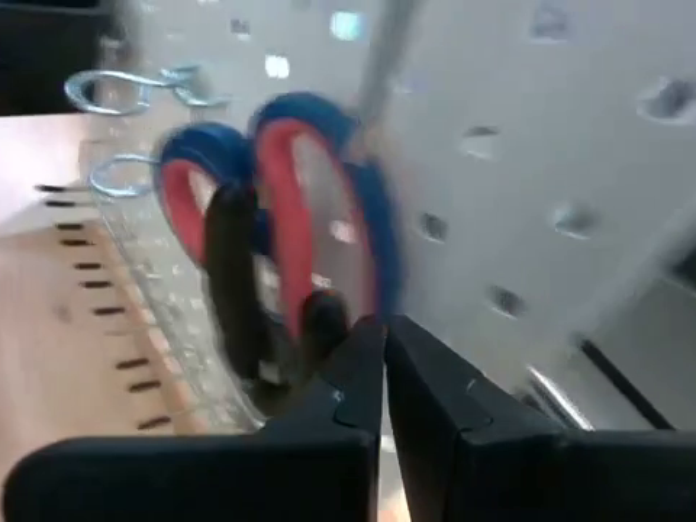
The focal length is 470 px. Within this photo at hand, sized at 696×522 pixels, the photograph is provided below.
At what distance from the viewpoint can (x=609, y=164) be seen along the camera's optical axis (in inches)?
3.15

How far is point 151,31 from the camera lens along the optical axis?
211mm

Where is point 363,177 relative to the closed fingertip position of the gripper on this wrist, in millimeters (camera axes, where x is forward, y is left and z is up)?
(9, 8, 39)

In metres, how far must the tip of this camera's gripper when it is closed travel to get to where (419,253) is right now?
0.023

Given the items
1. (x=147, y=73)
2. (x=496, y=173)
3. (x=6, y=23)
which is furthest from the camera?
(x=147, y=73)

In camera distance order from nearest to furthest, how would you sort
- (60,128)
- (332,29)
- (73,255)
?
(332,29)
(73,255)
(60,128)

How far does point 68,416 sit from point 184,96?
0.224 meters

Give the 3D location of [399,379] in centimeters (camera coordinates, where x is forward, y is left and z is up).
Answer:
(8.6, -0.9, -2.1)

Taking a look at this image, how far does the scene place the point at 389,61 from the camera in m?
0.112

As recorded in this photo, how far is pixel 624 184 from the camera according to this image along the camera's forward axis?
0.079 m

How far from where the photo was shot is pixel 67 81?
8.62 inches

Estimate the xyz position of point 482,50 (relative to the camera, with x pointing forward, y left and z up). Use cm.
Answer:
(9.3, -2.7, 4.2)

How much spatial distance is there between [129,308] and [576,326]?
339mm

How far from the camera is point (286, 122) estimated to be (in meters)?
0.123

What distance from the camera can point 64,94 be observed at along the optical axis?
0.736 ft

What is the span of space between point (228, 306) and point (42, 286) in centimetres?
28.4

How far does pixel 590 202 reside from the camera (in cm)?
8.4

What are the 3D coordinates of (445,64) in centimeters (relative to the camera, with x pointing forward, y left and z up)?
(10.0, -2.1, 4.2)

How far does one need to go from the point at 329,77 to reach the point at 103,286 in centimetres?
30.7

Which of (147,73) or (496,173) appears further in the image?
(147,73)

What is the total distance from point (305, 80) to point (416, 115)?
44 mm

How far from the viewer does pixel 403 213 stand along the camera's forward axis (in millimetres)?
120

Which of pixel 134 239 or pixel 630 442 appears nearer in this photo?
pixel 630 442

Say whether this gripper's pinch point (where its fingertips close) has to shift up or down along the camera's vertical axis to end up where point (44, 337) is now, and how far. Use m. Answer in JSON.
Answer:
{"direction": "down", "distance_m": 0.035}

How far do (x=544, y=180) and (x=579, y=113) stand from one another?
14 millimetres

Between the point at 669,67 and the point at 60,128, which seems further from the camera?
the point at 60,128

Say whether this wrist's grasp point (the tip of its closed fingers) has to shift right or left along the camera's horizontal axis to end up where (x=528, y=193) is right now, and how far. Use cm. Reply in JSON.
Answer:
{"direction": "right", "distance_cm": 2.4}
